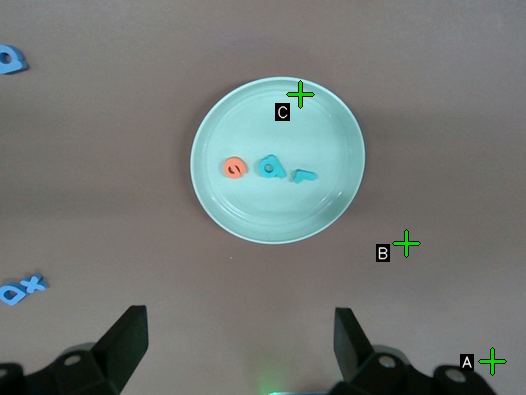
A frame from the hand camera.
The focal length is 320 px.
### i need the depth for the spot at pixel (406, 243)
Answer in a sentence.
The spot at pixel (406, 243) has a depth from the camera of 45.3 cm.

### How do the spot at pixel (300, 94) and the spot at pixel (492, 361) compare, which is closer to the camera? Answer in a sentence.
Between the spot at pixel (300, 94) and the spot at pixel (492, 361), the lens is nearest to the spot at pixel (300, 94).

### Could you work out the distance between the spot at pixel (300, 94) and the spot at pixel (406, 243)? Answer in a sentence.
The direct distance between the spot at pixel (300, 94) and the spot at pixel (406, 243) works out to 26.5 cm.

